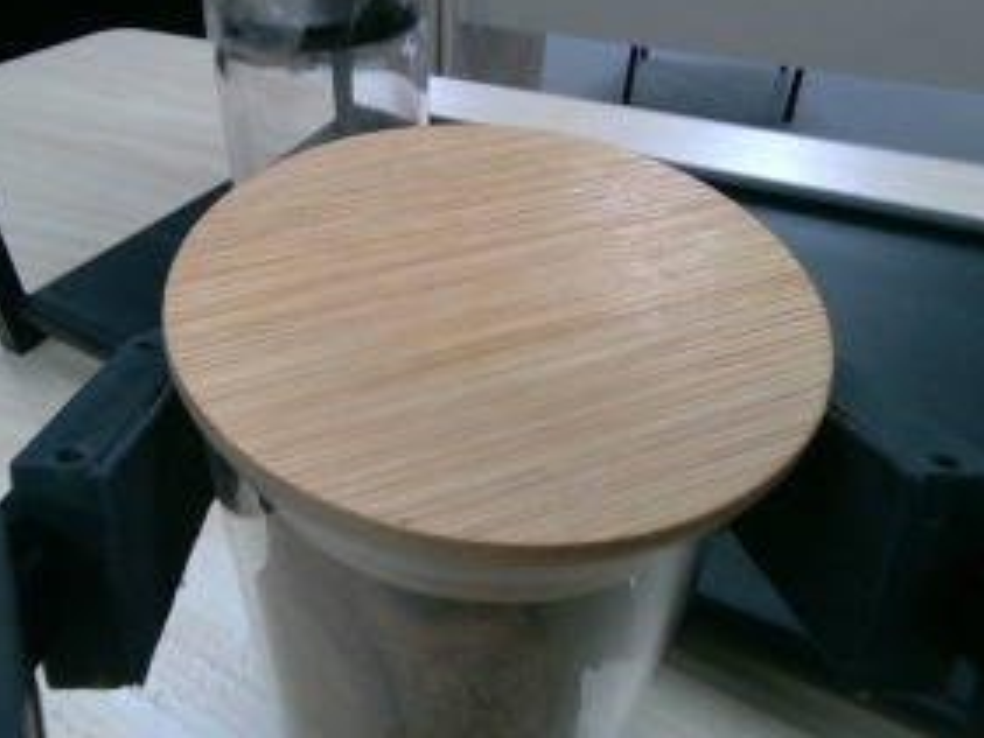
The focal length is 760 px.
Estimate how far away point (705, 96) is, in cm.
207.4
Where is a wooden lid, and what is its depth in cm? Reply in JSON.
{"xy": [499, 334], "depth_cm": 6.4}
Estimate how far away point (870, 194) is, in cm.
32.7
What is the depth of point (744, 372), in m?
0.061
